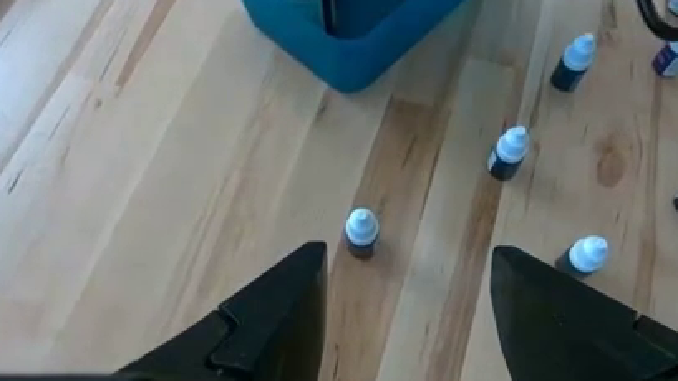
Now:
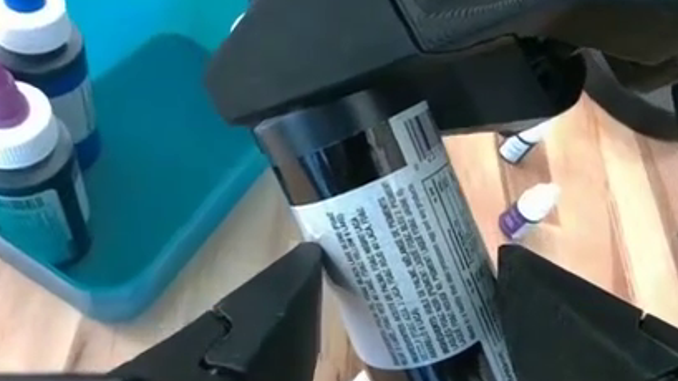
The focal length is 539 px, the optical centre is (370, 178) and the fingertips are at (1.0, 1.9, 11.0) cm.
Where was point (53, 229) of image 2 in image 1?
[315, 19]
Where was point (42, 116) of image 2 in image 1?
out of view
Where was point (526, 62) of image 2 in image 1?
out of view
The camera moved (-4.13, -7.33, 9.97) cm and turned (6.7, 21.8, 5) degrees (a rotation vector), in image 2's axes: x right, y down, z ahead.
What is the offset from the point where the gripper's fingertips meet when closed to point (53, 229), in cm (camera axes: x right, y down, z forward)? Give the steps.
Match in image 1: (315, 19)
Lens distortion: small
With the camera's turn undone = (315, 19) rotated by (-6.7, -21.8, -5) degrees = (80, 86)
Shift in y = 86 - 229 = -143 px
Pixels from centre = 86 - 178 = -92 px
Depth = (focal length × move down - pixels from centre × move ahead) / shift = (539 × (-7.33) - (-92) × 9.97) / (-143) = (-3950.87 - (-917.24)) / (-143) = -3033.63 / (-143) = 21.2 cm
Right of the camera = (x - centre x) × depth / focal length = (53 - 370) × 21.2 / 539 = -12.5 cm
Down from the camera = (y - centre y) × depth / focal length = (229 - 178) × 21.2 / 539 = 2.0 cm
From the fingertips = (right, down, depth) - fingertips = (-12.5, 2.0, 21.2) - (1.0, 1.9, 11.0) = (-13.5, 0.1, 10.2) cm
Between the fingers? no
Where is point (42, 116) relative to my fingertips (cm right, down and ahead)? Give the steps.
Match in image 1: out of view, so can't triangulate
Estimated depth ≈ 17.7 cm
Right of the camera = (x - centre x) × depth / focal length = (42 - 370) × 17.7 / 539 = -10.8 cm
Down from the camera = (y - centre y) × depth / focal length = (116 - 178) × 17.7 / 539 = -2.0 cm
From the fingertips = (right, down, depth) - fingertips = (-10.8, -2.0, 17.7) - (1.0, 1.9, 11.0) = (-11.8, -3.9, 6.7) cm
Between the fingers? no
